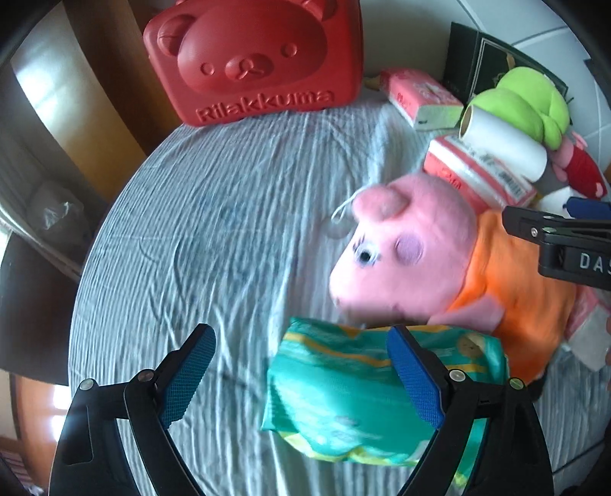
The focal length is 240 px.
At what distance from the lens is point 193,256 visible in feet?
0.725

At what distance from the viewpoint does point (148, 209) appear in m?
0.265

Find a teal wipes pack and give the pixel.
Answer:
(367,389)

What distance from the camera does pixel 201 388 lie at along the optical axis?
16.4 centimetres

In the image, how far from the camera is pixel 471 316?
107 mm

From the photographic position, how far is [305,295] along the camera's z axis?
0.190 m

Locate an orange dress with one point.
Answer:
(517, 287)

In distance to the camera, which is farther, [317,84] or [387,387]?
[317,84]

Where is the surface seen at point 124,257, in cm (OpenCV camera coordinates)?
(-22.4, -0.5, 23.7)

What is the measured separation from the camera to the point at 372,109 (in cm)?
30.2

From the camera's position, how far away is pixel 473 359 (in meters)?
0.091

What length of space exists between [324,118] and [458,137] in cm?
19.2

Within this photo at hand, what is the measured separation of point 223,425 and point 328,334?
12.2 centimetres

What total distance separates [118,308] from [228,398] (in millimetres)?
168

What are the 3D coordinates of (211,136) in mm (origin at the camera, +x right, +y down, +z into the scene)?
(-143, -199, 318)

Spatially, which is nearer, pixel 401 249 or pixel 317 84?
pixel 401 249

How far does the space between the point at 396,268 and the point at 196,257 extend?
184mm

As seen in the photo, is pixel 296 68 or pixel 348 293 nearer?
pixel 348 293

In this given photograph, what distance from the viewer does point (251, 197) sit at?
9.65 inches
